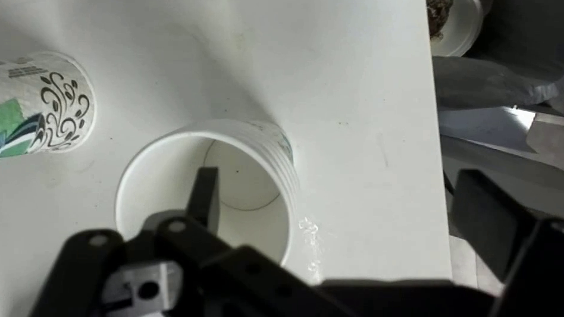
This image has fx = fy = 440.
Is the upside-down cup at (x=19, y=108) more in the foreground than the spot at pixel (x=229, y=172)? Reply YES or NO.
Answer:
YES
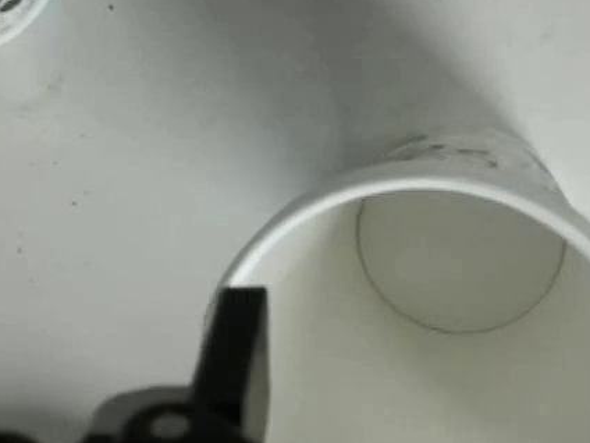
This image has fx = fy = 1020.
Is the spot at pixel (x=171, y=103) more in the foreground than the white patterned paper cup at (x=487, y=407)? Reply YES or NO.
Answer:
NO
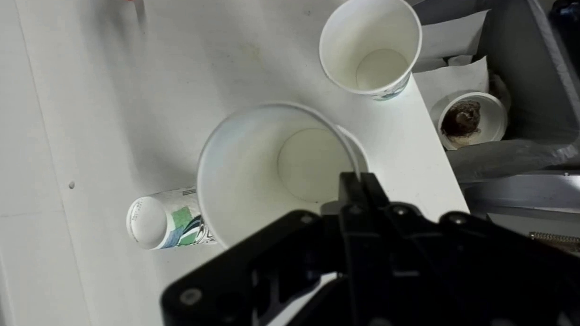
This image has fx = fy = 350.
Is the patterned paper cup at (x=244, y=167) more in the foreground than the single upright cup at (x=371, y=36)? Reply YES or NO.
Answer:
YES
